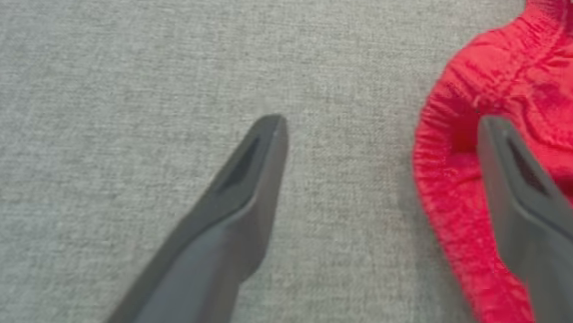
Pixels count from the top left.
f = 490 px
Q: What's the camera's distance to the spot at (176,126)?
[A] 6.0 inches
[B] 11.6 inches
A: A
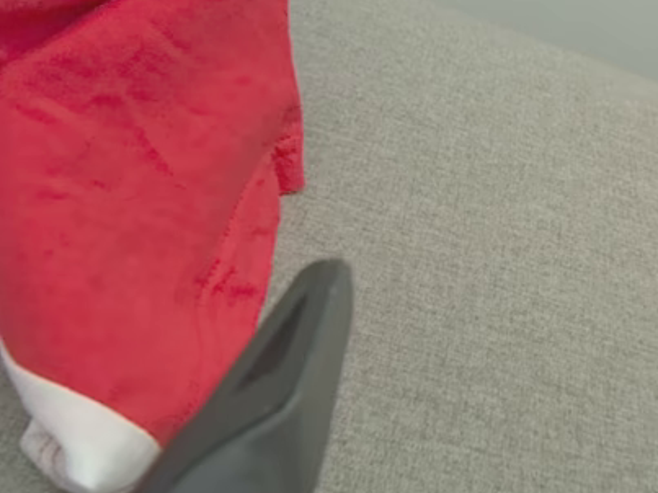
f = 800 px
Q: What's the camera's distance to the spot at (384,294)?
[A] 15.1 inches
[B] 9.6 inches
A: B
